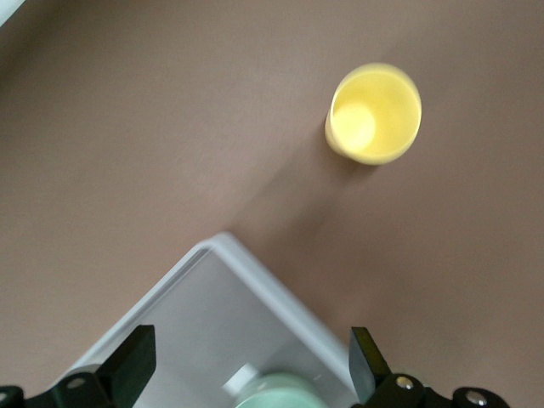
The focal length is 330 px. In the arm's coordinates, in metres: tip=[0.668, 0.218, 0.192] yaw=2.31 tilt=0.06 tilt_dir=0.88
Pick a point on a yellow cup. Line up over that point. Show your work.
Yellow cup: pixel (372, 122)
Where the gripper would land: (263, 238)
Error right in the image ≈ 0.118 m
Error up in the image ≈ 0.122 m
Image right, in the arm's axes = (cos(yaw), sin(yaw)) = (cos(2.31), sin(2.31)) = (-0.674, 0.739)
Image up, in the arm's axes = (-sin(yaw), cos(yaw)) = (-0.739, -0.674)
Move = error right * image right + error up * image up = 0.118 * (-0.674, 0.739) + 0.122 * (-0.739, -0.674) = (-0.170, 0.005) m
Target = tip + move = (0.668, 0.218) + (-0.170, 0.005) = (0.498, 0.223) m
Distance to move = sqrt((-0.170)^2 + 0.005^2) = 0.170 m
Lined up already (within 0.02 m)? 0.170 >= 0.02, so no
